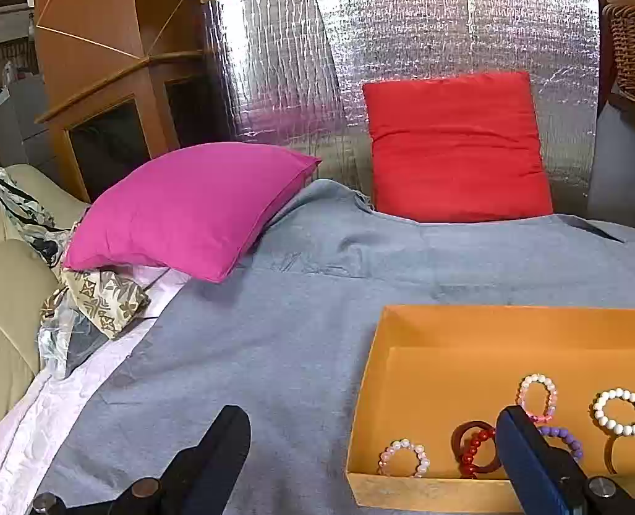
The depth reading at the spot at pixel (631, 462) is 210 mm.
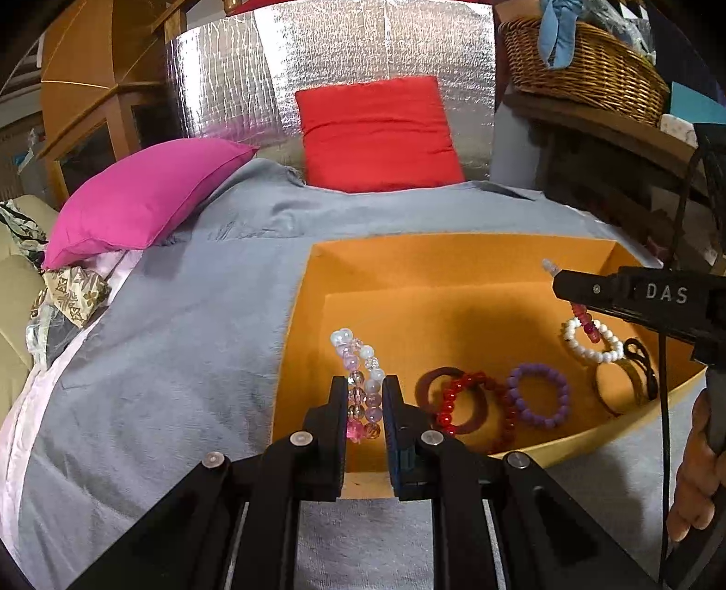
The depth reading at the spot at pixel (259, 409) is 196 mm.
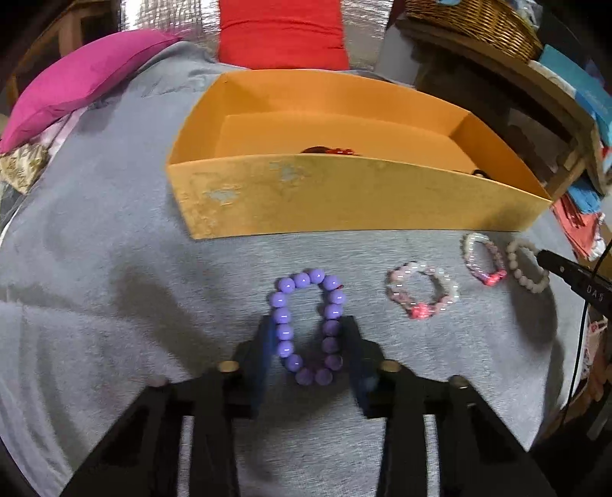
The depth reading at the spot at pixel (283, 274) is 141 mm.
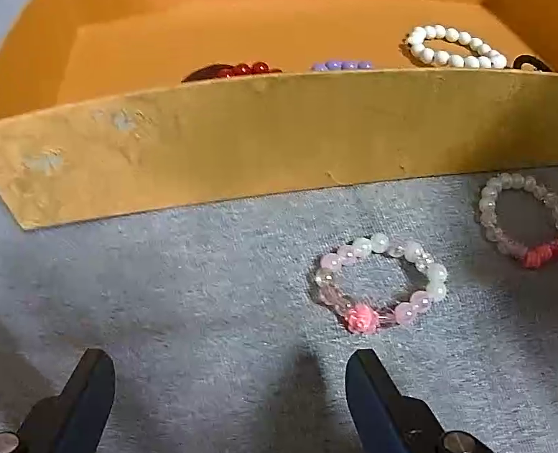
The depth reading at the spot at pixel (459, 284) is 164 mm.
